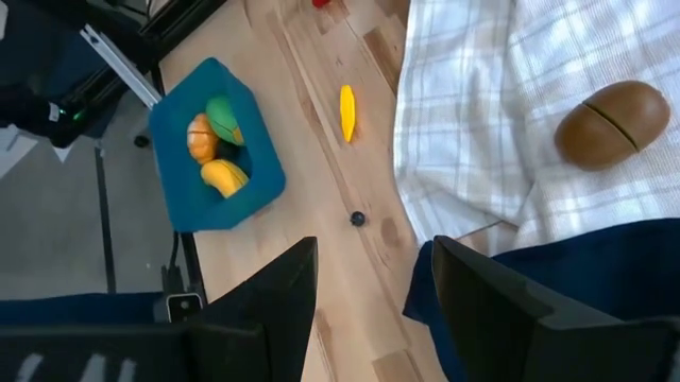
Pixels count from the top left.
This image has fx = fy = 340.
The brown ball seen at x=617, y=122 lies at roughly 22.0 cm from the camera.
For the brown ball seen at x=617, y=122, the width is 4.6 cm.
